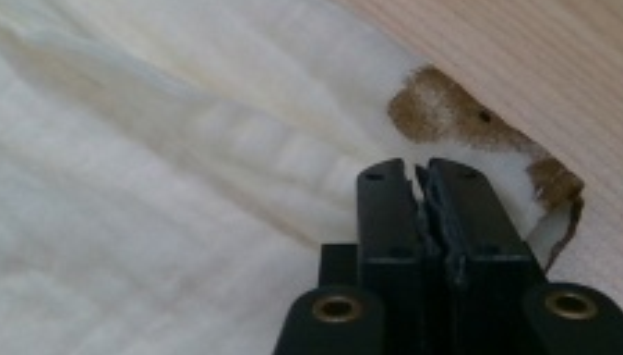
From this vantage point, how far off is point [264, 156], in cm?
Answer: 10.7
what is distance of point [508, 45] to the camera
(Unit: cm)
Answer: 13.3
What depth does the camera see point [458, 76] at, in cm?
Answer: 13.1
